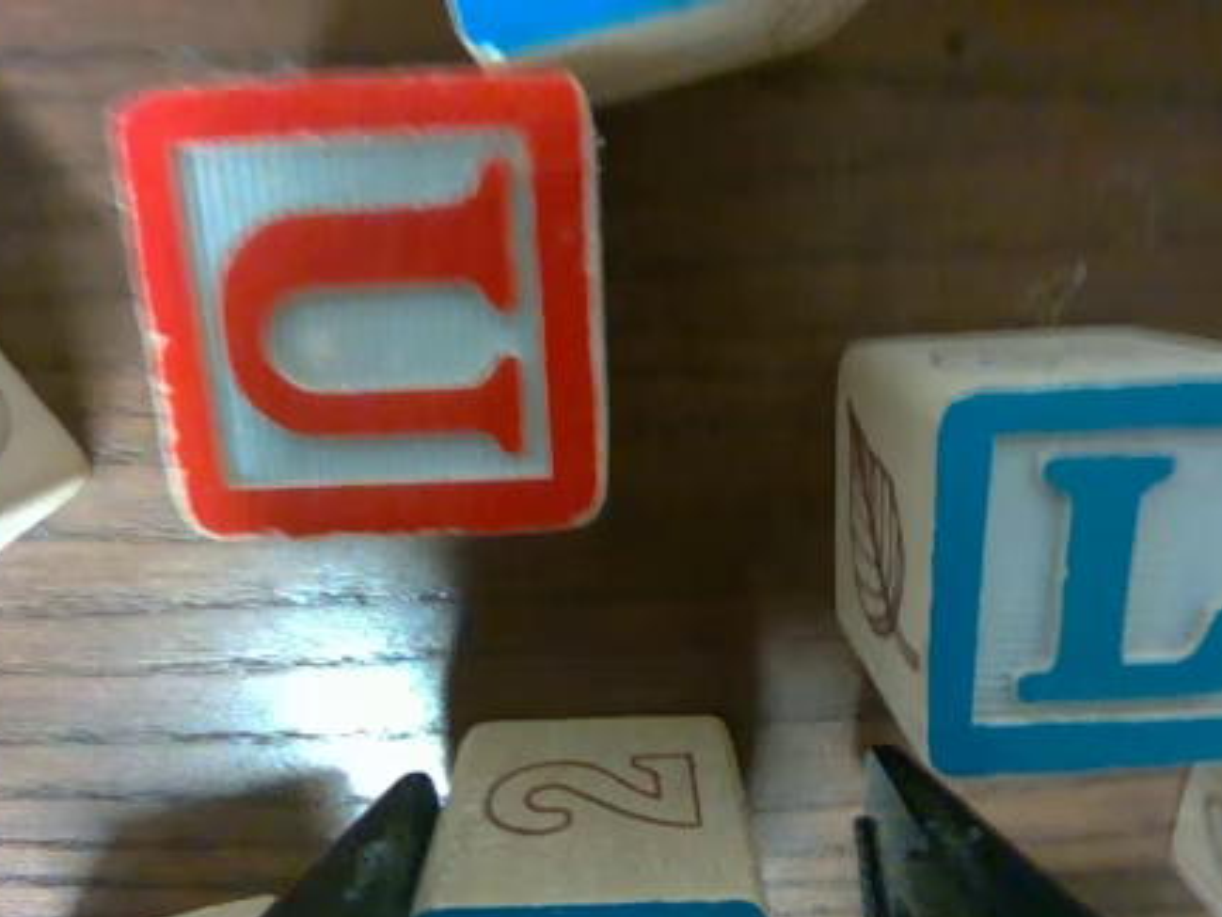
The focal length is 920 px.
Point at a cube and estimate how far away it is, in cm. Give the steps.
Position in the image: (588, 898)
Opposite edges: (427, 866), (754, 866)
Span in the image = 754 - 427 = 327 px
Real span ≈ 2.8 cm
Distance from the camera = focal length · real span / span in the image = 920 · 2.8 / 327 = 7.9 cm
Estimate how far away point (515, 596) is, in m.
0.098
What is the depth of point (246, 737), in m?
0.102
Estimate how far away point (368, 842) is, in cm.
7.8
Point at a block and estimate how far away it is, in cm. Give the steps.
Position in the image: (362, 207)
Opposite edges: (354, 78), (370, 532)
Span in the image = √((370 - 354)² + (532 - 78)²) = 454 px
Real span ≈ 2.9 cm
Distance from the camera = focal length · real span / span in the image = 920 · 2.9 / 454 = 5.9 cm
